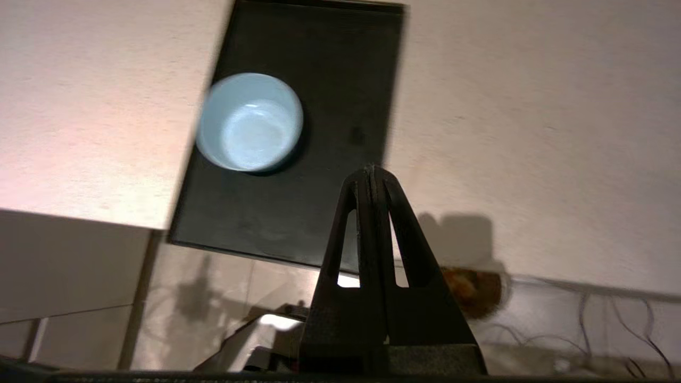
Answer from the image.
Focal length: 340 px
Q1. How far do you reckon the surface at (x=208, y=115) is from the surface at (x=73, y=128)? Tell me briefly.
A1. ~223 mm

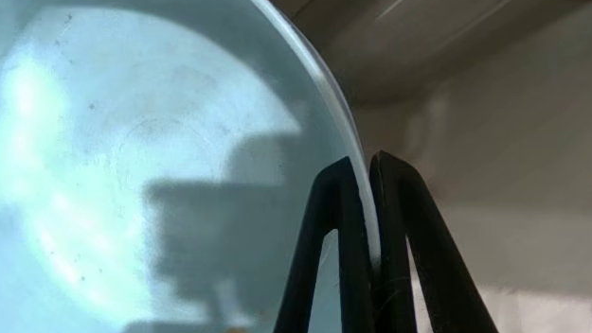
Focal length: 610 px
Q2. How far do you reckon the surface at (x=550, y=214) is from the surface at (x=554, y=289)? Tell me briefly.
A2. ~63 mm

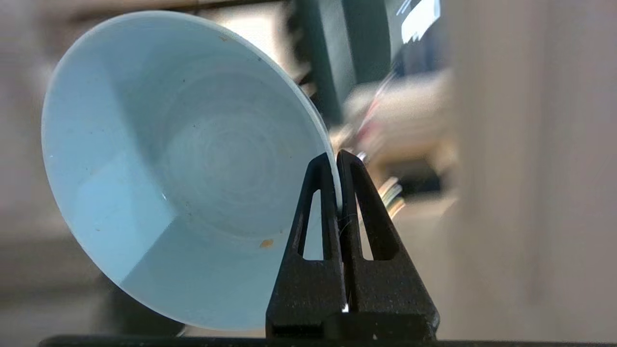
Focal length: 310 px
Q3. How far do you reckon the surface at (x=35, y=120) is from the surface at (x=67, y=306)? Tell me briefly.
A3. ~445 mm

